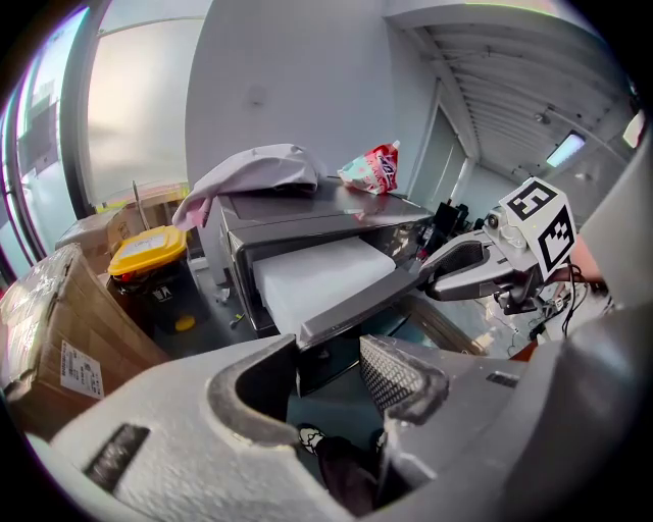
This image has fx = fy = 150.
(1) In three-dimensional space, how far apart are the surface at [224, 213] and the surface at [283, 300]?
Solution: About 14.0 centimeters.
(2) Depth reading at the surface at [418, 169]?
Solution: Approximately 171.7 centimeters.
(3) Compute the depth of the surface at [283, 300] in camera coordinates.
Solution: Roughly 13.9 centimeters.
